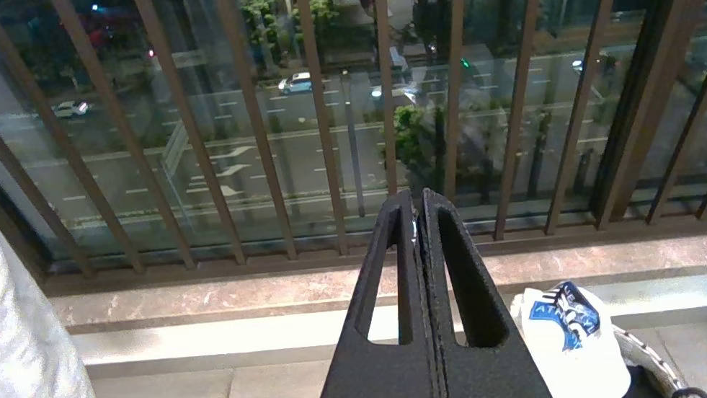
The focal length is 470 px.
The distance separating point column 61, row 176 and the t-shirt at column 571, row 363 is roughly 1131 mm.
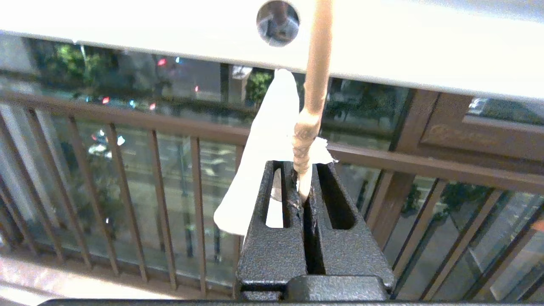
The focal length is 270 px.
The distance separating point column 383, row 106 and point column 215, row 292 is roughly 981 mm.
